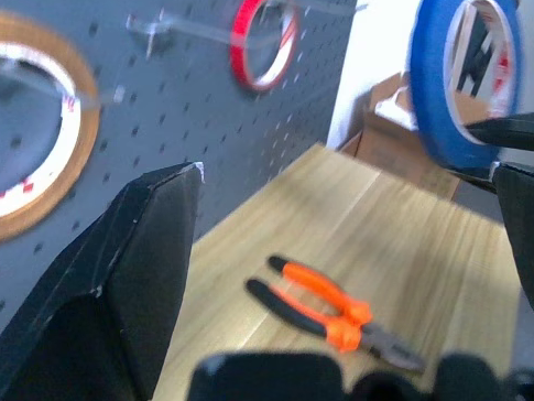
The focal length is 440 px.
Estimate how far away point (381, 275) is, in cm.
40.8
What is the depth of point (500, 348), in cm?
36.3
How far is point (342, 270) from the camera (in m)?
0.404
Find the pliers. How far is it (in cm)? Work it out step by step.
Location: (349, 331)
Edges: (327, 339), (349, 298)
Apparent size = sqrt((349 - 327)^2 + (339 - 298)^2) = 47 px
Real size: about 3.9 cm
Depth = focal length * real size / apparent size = 440 * 3.9 / 47 = 36.5 cm
